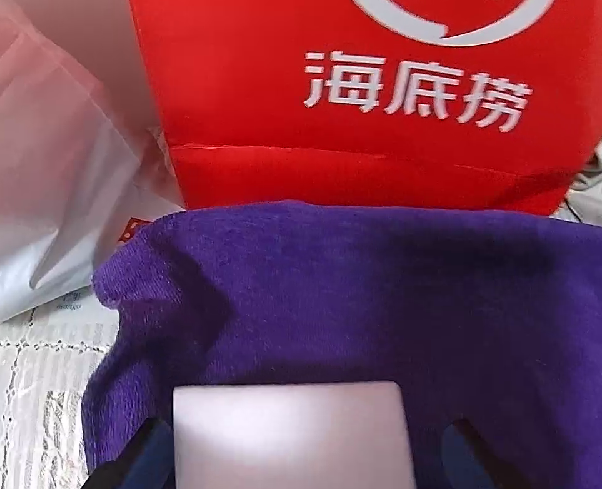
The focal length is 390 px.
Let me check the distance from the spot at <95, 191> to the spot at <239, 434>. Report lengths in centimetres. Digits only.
13.1
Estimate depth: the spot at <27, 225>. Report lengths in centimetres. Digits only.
13.4
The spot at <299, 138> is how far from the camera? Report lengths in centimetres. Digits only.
16.9
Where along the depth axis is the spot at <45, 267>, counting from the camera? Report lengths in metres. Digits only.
0.149
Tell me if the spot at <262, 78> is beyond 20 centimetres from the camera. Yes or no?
No
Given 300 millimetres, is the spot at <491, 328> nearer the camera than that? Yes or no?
Yes
